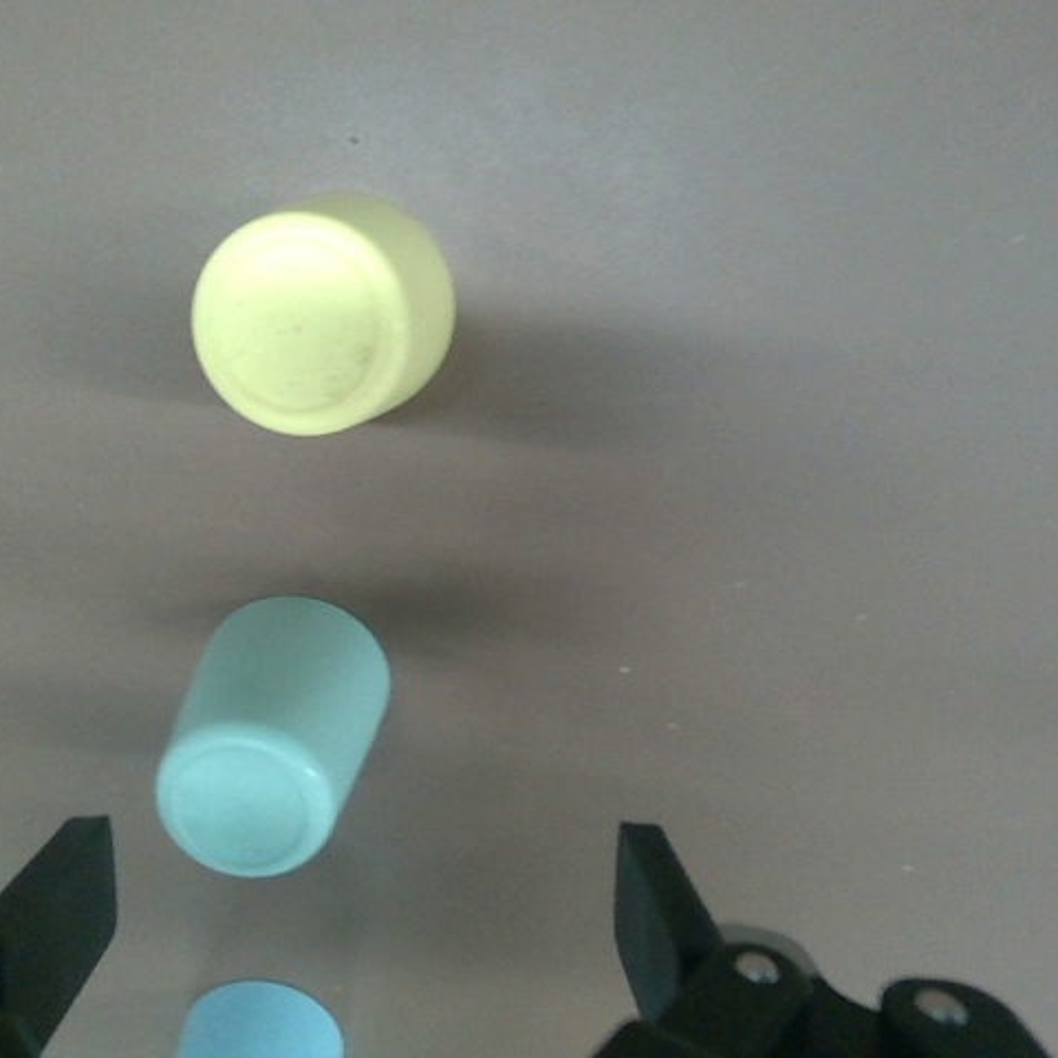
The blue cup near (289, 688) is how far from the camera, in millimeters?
~277 millimeters.

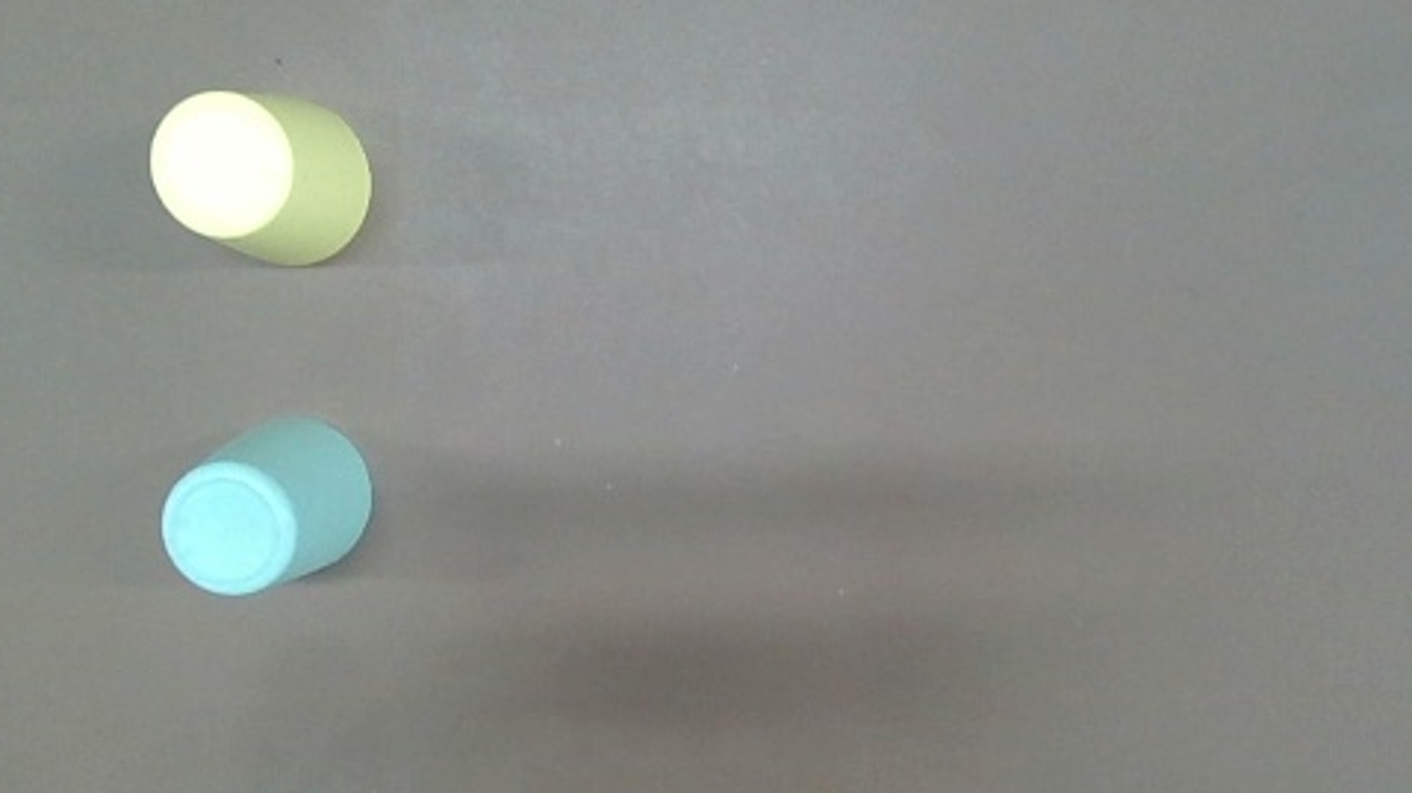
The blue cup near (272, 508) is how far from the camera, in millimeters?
~465 millimeters.

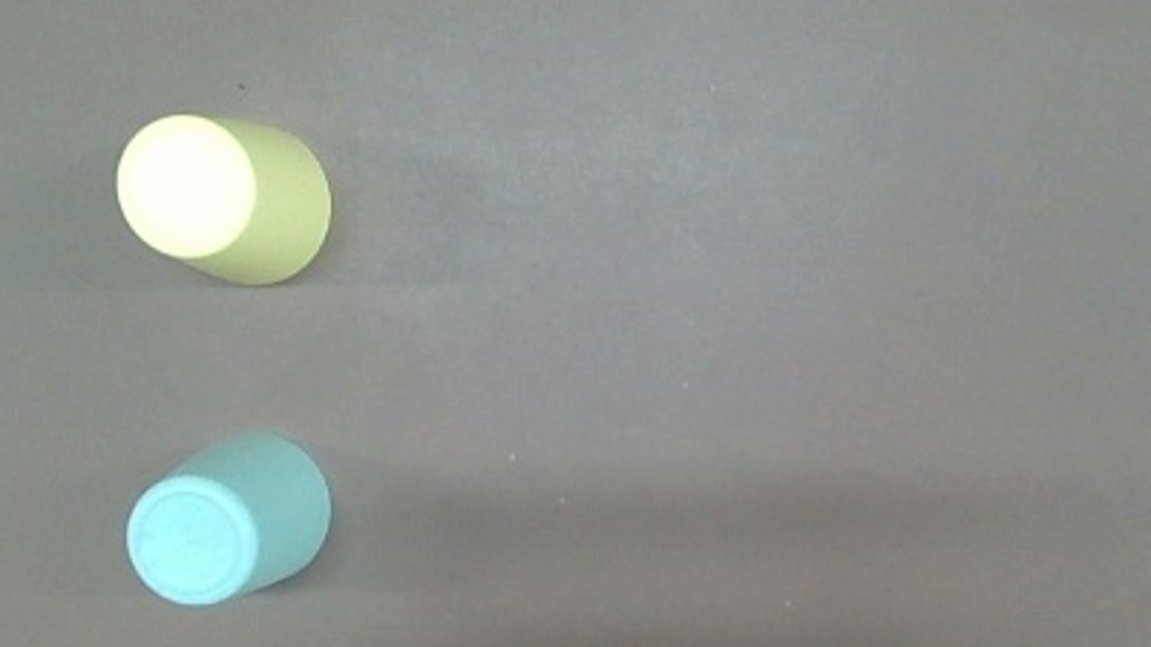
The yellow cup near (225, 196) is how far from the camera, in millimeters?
~446 millimeters.

